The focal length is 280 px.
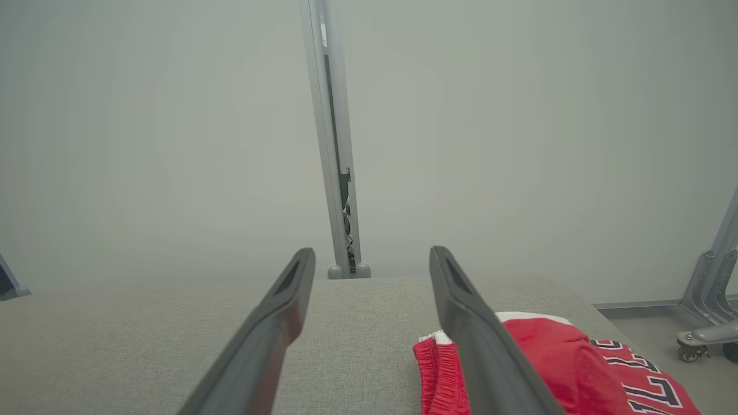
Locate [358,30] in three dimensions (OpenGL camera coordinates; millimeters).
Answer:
(-16, 419, -594)

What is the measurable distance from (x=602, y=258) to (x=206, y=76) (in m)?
1.089

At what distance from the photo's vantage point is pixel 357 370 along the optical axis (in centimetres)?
29.4

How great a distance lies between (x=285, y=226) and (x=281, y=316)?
69.9cm

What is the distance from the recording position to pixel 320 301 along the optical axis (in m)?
0.420

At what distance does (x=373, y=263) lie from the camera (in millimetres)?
793

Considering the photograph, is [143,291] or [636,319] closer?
[143,291]

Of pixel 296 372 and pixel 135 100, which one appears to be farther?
pixel 135 100

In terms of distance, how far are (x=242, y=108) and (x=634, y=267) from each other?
110.0 cm

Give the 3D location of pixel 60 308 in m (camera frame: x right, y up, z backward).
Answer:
(-0.522, -0.136, -0.464)

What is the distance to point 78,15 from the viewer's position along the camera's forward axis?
57.8cm

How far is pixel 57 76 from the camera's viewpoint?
2.052 ft

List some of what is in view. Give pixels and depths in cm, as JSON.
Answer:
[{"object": "garment", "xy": [576, 363], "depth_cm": 20.4}]

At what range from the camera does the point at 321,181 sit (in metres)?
0.708

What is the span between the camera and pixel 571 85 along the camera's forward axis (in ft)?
1.998

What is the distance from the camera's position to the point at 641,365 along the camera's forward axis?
0.254 m

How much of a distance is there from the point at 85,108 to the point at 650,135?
4.383ft

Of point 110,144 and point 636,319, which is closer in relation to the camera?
point 110,144
